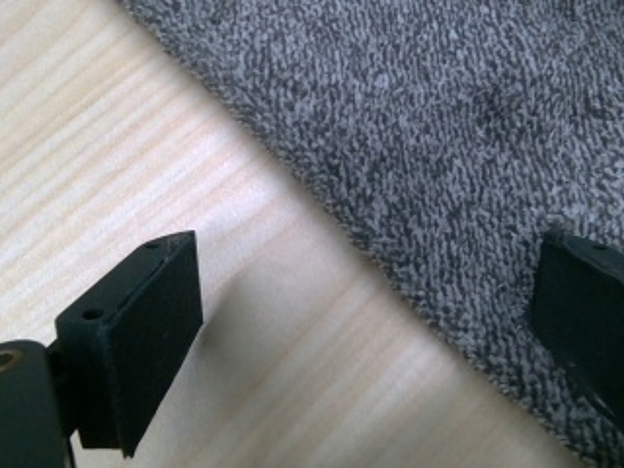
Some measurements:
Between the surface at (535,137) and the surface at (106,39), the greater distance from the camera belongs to the surface at (106,39).
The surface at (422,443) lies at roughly 9.5 centimetres from the camera.
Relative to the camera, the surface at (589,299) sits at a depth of 7.1 centimetres.
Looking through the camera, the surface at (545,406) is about 7.9 centimetres away.
